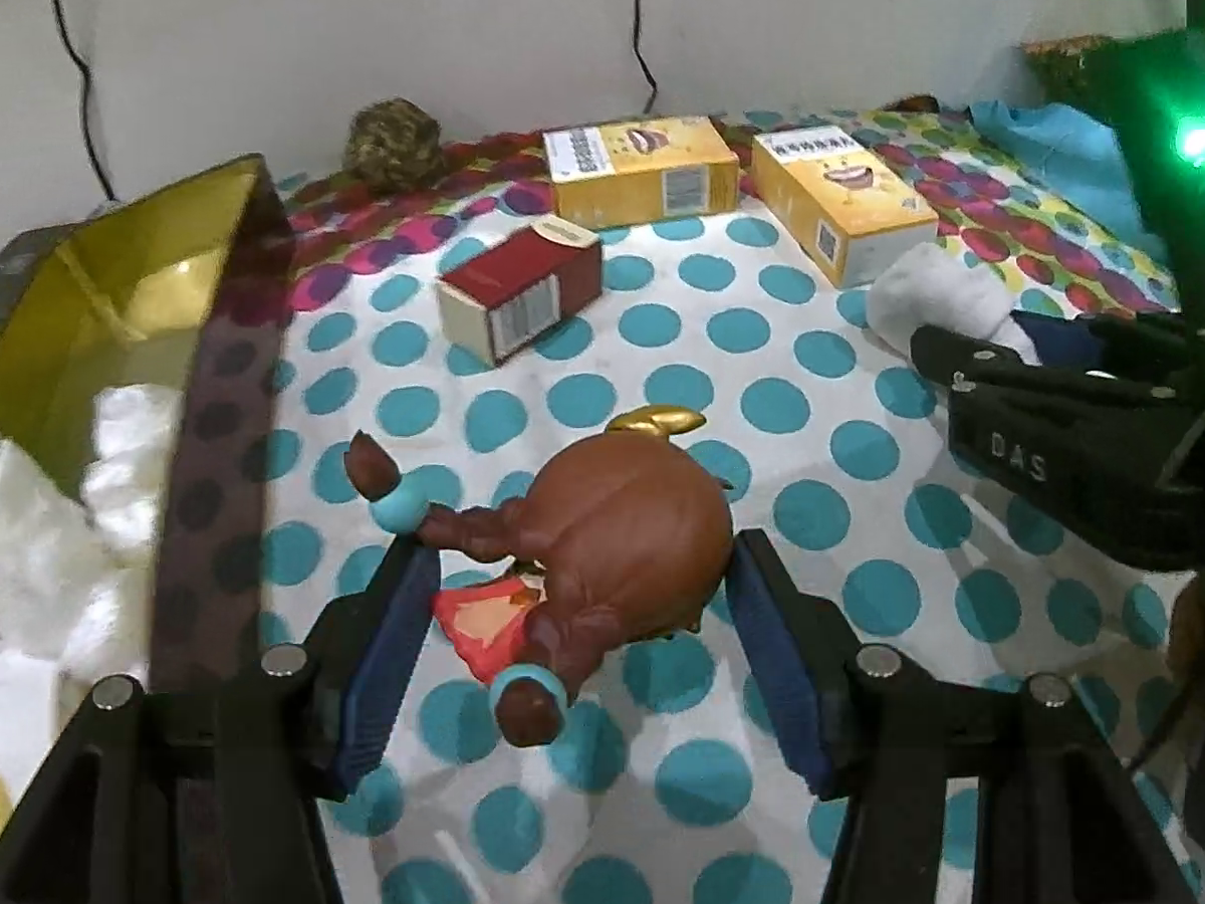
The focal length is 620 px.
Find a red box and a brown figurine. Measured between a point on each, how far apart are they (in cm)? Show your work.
Red box: at (531, 280), depth ≈ 21.3 cm
Brown figurine: at (627, 533), depth ≈ 10.3 cm
Difference across the image ≈ 6.5 cm
Depth difference = 21.3 - 10.3 = 11.0 cm
Straight-line distance = √(difference across the image² + depth difference²) = √(6.5² + 11.0²) = 12.8 cm
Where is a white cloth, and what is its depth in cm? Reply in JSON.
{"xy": [928, 284], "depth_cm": 18.7}
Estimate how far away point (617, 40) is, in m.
0.33
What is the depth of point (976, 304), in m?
0.18
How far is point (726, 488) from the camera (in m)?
0.18
